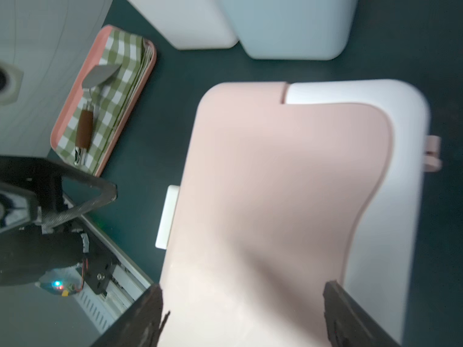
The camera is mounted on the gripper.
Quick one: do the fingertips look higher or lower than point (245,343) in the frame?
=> higher
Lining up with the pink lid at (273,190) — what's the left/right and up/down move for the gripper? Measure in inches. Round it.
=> 1 to the right, 1 up
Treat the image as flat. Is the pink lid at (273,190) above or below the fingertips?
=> above
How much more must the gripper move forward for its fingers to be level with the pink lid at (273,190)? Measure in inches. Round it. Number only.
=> 2
